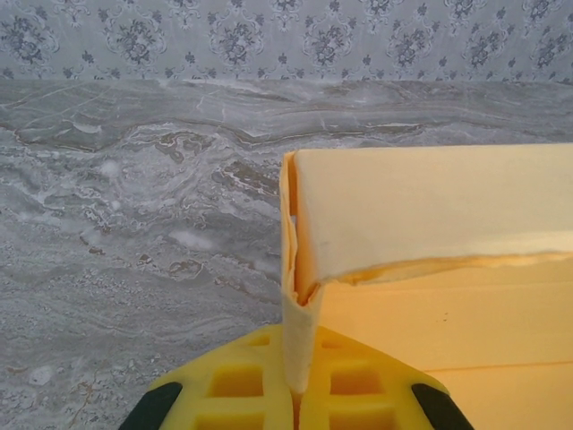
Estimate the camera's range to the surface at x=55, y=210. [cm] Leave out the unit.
26.3
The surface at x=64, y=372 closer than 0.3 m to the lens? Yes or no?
Yes
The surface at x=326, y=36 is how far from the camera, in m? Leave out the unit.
0.440
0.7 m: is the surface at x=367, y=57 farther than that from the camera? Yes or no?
No
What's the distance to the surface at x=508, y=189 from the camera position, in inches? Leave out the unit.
2.6
